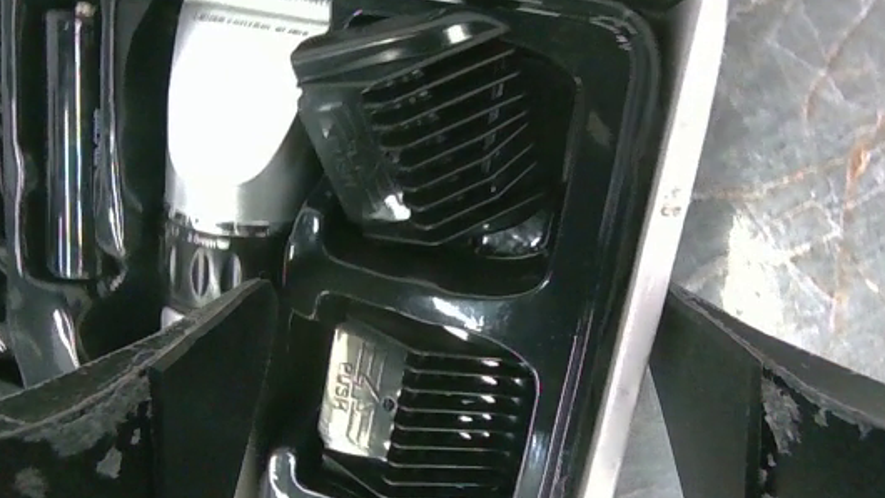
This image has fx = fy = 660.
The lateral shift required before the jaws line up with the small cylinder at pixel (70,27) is eight centimetres to the left.
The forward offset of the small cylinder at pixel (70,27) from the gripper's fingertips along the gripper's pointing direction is four centimetres.
